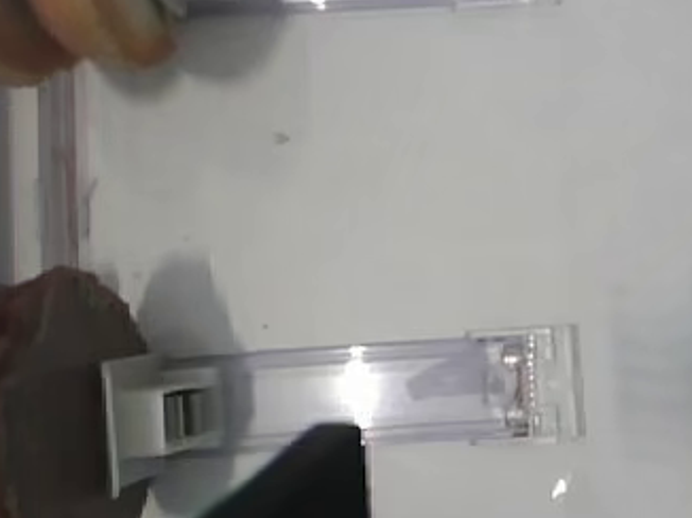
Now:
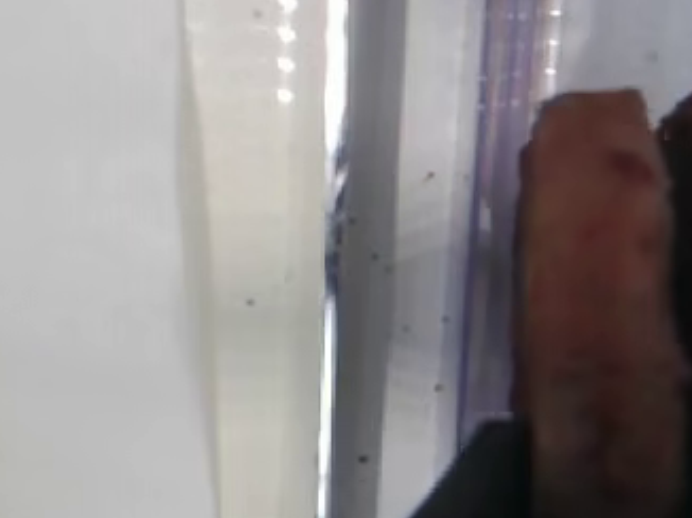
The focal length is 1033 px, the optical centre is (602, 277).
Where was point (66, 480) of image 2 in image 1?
out of view
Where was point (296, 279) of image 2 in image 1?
out of view
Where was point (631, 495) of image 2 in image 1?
moved
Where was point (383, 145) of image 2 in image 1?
hidden
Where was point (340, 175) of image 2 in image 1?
out of view
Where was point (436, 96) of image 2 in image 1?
hidden
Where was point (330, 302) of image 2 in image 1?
out of view
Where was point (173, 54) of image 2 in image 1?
out of view
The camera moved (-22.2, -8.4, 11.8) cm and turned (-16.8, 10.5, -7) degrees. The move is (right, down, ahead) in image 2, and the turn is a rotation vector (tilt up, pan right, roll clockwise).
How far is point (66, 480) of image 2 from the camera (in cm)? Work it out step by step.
In image 1: out of view, so can't triangulate
Depth by eye ≈ 18.5 cm
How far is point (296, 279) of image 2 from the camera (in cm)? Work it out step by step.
In image 1: out of view, so can't triangulate
Depth by eye ≈ 18.2 cm
